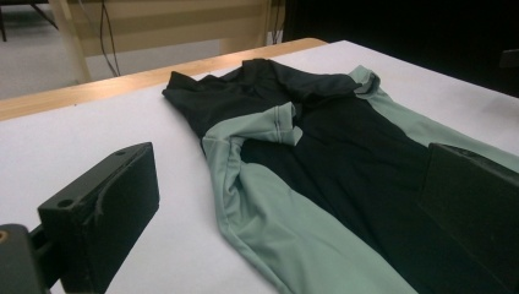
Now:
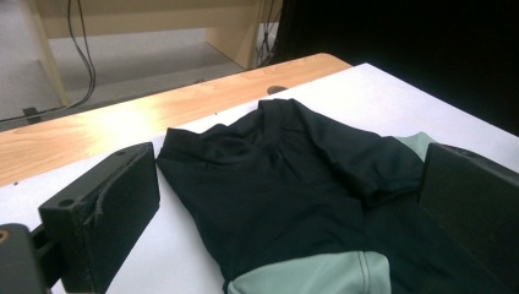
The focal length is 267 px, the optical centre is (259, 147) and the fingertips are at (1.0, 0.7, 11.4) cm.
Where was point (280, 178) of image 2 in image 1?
[248, 97]
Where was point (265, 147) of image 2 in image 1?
[242, 86]
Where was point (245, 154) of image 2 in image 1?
[226, 88]
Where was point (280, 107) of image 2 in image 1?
[258, 63]
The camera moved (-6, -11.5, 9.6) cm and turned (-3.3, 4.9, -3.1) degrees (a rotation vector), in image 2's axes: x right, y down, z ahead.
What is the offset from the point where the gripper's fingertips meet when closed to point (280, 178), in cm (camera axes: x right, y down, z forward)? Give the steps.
In image 1: (248, 97)
Lens distortion: small
Corrected for the turn = (248, 97) rotated by (3.3, -4.9, 3.1) degrees = (228, 79)
Disparity in y = 79 - 178 = -99 px
Pixels from centre = 79 - 147 = -68 px
Depth = (focal length * move down - pixels from centre * move ahead) / disparity = (267 * (-11.5) - (-68) * 9.6) / (-99) = (-3070.5 - (-652.8)) / (-99) = -2417.7 / (-99) = 24.4 cm
Right of the camera = (x - centre x) * depth / focal length = (280 - 259) * 24.4 / 267 = 1.9 cm
Down from the camera = (y - centre y) * depth / focal length = (178 - 147) * 24.4 / 267 = 2.8 cm
Offset = (right, down, depth) - fingertips = (1.9, 2.8, 24.4) - (1.0, 0.7, 11.4) = (0.9, 2.1, 13.0) cm
Is that point where the fingertips would close? no
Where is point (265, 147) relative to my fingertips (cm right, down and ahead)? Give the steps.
In image 1: (242, 86)
Lens distortion: small
Corrected for the turn = (242, 86) rotated by (3.3, -4.9, 3.1) degrees = (222, 67)
Disparity in y = 67 - 147 = -80 px
Pixels from centre = 67 - 147 = -80 px
Depth = (focal length * move down - pixels from centre * move ahead) / disparity = (267 * (-11.5) - (-80) * 9.6) / (-80) = (-3070.5 - (-768)) / (-80) = -2302.5 / (-80) = 28.8 cm
Right of the camera = (x - centre x) * depth / focal length = (265 - 259) * 28.8 / 267 = 0.6 cm
Down from the camera = (y - centre y) * depth / focal length = (147 - 147) * 28.8 / 267 = 0.0 cm
Offset = (right, down, depth) - fingertips = (0.6, 0.0, 28.8) - (1.0, 0.7, 11.4) = (-0.4, -0.7, 17.4) cm
Is that point where the fingertips would close? no
